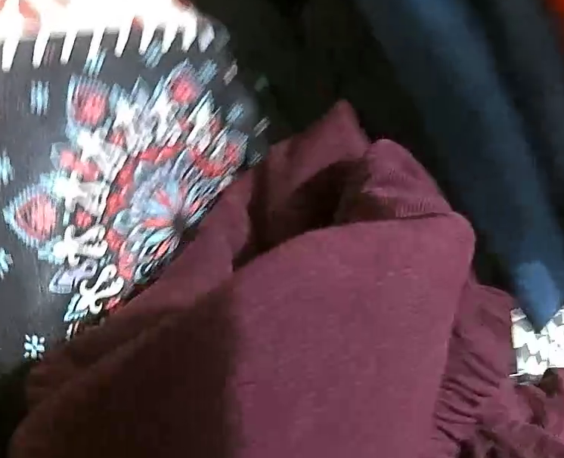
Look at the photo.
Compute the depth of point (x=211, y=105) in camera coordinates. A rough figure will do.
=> About 6 inches
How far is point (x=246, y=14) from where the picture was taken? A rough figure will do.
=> About 6 inches
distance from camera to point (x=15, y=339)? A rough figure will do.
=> About 4 inches
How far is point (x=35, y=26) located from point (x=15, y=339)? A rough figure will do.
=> About 4 inches
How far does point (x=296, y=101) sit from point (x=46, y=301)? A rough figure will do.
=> About 4 inches
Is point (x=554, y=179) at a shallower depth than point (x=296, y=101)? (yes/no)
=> Yes
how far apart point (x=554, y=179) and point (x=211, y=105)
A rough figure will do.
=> About 5 inches
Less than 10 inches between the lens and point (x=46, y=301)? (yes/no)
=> Yes
